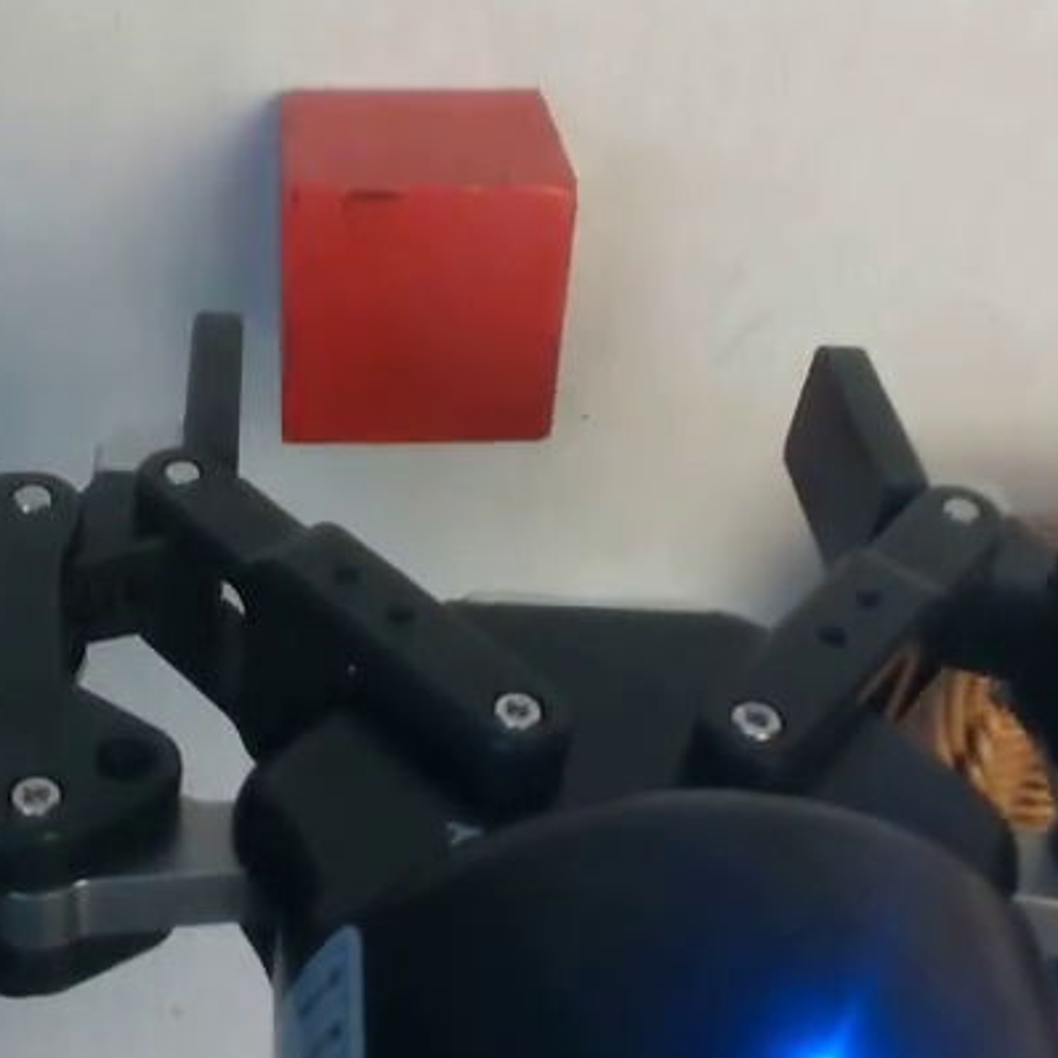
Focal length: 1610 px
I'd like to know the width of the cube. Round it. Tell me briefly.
The estimated width of the cube is 2 inches.

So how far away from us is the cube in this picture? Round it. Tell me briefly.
The camera sees the cube at a depth of 11 inches.

